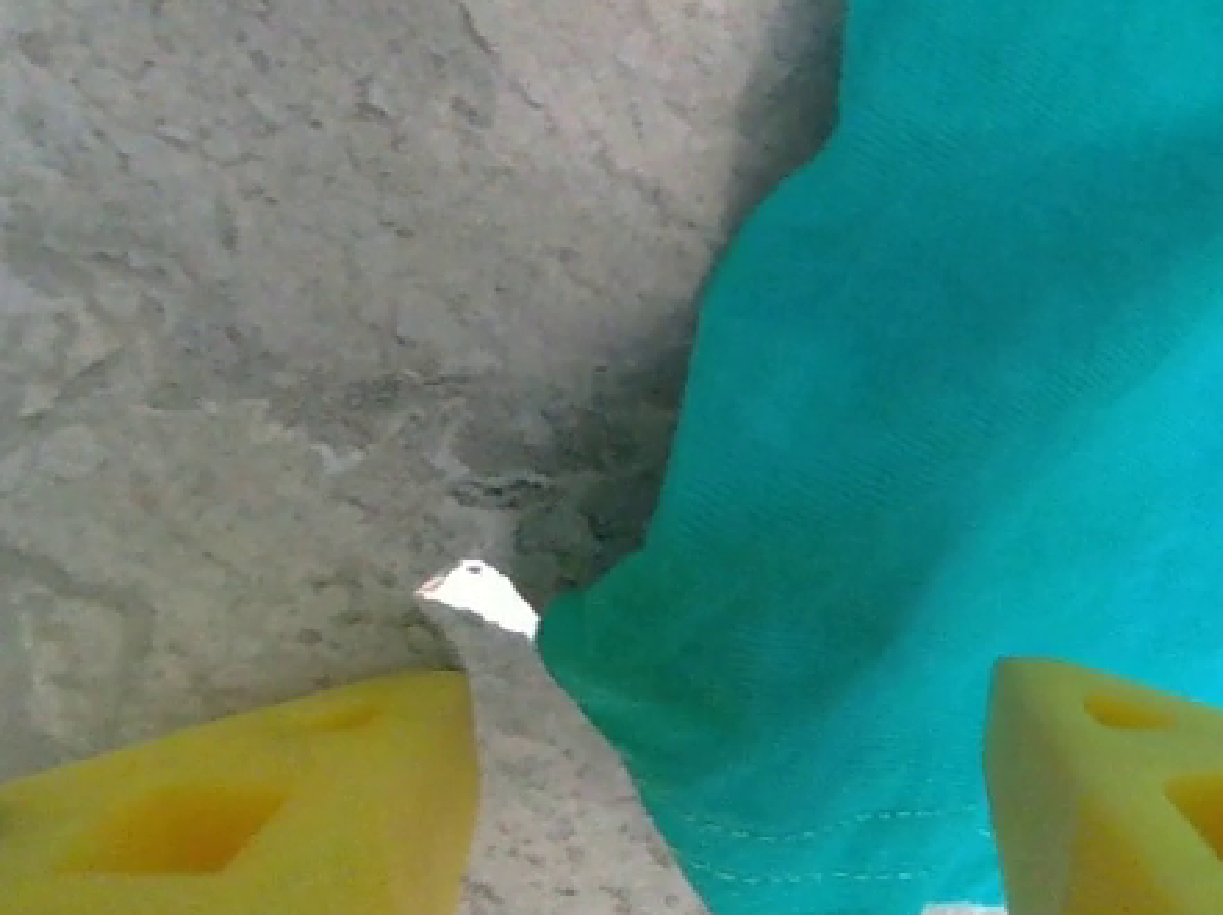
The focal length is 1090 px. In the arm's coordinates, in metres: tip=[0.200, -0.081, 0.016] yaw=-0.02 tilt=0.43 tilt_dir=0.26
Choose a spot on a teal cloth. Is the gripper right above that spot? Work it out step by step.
Teal cloth: at (1146, 350)
Spot straight below the gripper: (724, 713)
Error right in the image ≈ 0.045 m
Error up in the image ≈ 0.026 m
Image right, in the arm's axes = (cos(yaw), sin(yaw)) = (cos(-0.02), sin(-0.02)) = (1.000, -0.020)
Image up, in the arm's axes = (-sin(yaw), cos(yaw)) = (0.020, 1.000)
Move = error right × image right + error up × image up = 0.045 × (1.000, -0.020) + 0.026 × (0.020, 1.000) = (0.046, 0.025) m
Goal = tip + move = (0.200, -0.081) + (0.046, 0.025) = (0.246, -0.056) m
Distance to move = √(0.046² + 0.025²) = 0.052 m
Lined up (within 0.02 m)? 0.052 ≥ 0.02, so no
